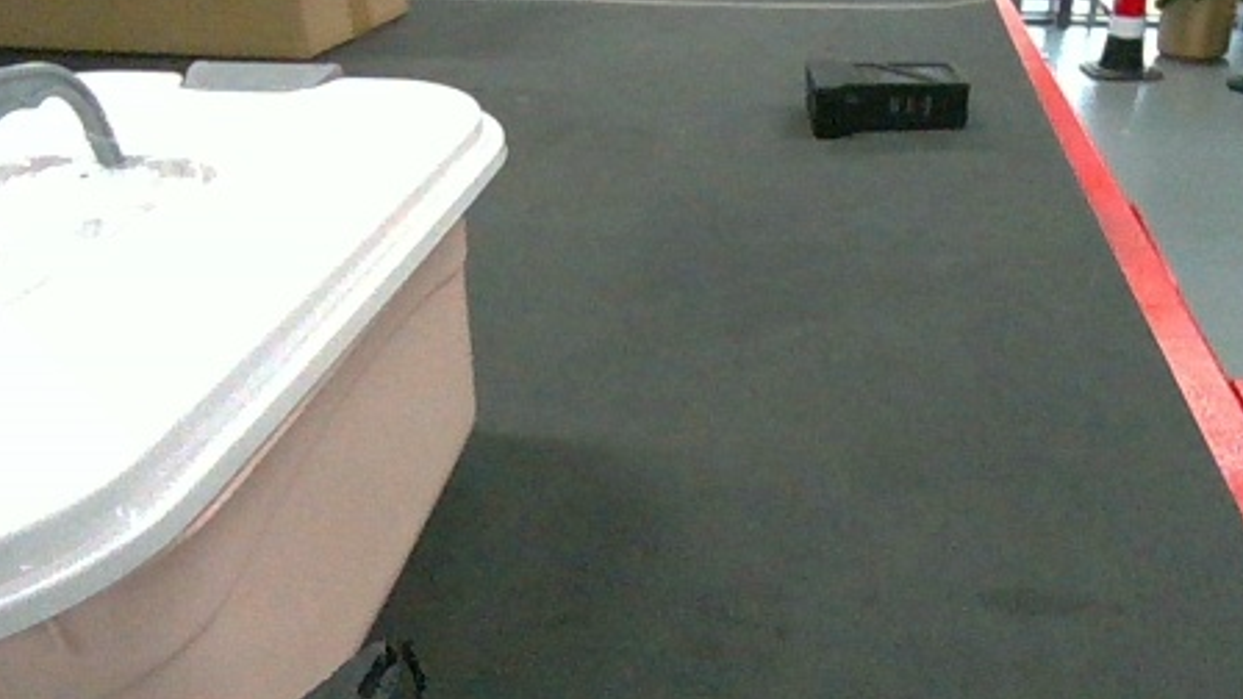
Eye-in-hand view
longest dimension the black block
I need it in centimetres. Reply in plain English. -> At full length, the black block measures close to 14.7 cm.
